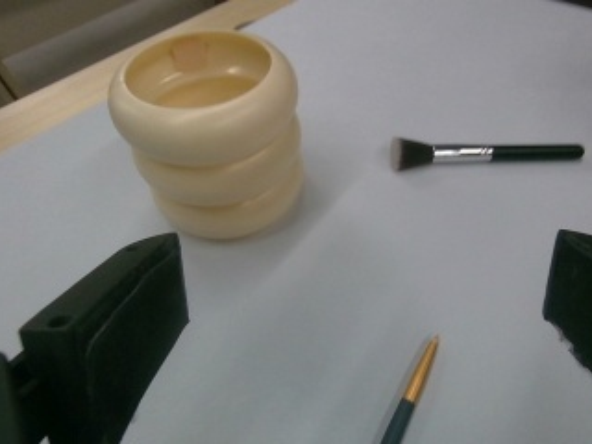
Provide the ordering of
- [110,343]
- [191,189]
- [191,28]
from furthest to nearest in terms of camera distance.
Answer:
1. [191,28]
2. [191,189]
3. [110,343]

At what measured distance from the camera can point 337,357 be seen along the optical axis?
21.4 cm

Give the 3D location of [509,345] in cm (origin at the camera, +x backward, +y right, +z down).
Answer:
(-21.1, 11.7, 6.8)

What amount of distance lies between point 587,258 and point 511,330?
16.6 centimetres

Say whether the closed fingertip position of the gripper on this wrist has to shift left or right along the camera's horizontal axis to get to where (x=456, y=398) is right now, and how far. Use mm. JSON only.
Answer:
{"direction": "right", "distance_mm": 63}

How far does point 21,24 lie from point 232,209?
1.39 m

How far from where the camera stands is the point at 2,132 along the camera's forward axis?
38.4 cm

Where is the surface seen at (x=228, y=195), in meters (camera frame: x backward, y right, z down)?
(-0.230, -0.037, -0.015)

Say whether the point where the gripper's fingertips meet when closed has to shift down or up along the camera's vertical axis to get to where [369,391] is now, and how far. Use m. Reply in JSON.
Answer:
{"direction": "down", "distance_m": 0.079}

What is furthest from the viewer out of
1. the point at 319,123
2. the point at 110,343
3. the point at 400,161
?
the point at 319,123

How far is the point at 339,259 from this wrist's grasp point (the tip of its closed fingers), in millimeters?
142

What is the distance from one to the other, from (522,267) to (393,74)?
0.726ft

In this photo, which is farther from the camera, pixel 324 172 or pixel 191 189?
pixel 324 172

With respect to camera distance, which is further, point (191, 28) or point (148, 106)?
point (191, 28)

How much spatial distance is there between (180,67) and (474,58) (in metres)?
0.29

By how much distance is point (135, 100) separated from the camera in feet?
0.65

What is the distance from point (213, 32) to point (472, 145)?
198 millimetres

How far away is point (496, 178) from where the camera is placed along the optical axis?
0.29 m

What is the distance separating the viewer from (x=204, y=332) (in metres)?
0.23

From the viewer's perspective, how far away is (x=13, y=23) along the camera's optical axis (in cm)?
123.3

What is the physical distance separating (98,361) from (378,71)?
14.71 inches

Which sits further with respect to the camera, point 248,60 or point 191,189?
point 248,60

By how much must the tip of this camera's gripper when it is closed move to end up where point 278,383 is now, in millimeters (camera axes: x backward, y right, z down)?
(-96, -27, 76)

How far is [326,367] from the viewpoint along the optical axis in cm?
21.2

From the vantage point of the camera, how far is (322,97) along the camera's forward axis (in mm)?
359

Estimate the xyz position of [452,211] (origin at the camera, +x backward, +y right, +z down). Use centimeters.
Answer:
(-27.1, 10.9, -0.7)

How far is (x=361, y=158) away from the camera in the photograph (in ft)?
1.01
